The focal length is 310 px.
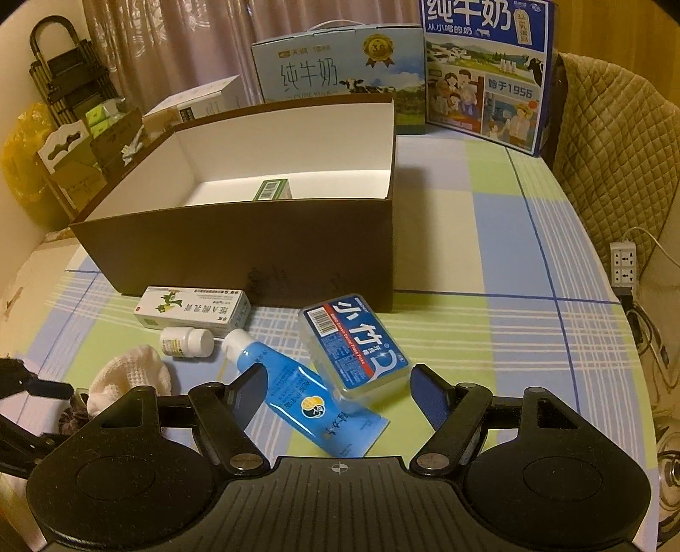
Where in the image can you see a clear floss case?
[355,345]

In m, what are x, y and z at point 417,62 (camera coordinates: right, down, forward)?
(0.123, -0.366, 0.393)

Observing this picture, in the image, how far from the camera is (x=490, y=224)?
1.093 feet

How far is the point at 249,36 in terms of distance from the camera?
1036 mm

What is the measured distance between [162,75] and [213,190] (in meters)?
1.465

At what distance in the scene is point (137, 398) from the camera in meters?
0.075

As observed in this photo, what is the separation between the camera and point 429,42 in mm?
398

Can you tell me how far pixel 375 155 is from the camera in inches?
16.00

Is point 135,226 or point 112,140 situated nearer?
point 135,226

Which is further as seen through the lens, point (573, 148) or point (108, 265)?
point (573, 148)

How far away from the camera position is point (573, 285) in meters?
0.264

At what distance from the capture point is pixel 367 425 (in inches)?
8.29

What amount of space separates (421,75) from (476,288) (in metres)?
0.369

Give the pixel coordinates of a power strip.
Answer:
[622,263]

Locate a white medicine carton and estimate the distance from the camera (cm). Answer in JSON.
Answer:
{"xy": [191, 307], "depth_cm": 27.7}

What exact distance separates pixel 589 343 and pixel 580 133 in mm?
483

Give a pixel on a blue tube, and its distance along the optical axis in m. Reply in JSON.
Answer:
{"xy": [305, 399], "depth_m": 0.224}

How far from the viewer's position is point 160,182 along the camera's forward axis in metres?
0.399

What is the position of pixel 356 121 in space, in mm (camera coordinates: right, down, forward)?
(22, -225, 371)

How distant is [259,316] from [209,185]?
0.301m

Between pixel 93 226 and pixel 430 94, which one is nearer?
pixel 93 226

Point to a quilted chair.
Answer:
(611,139)

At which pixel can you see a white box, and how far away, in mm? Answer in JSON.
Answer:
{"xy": [200, 99], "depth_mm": 451}
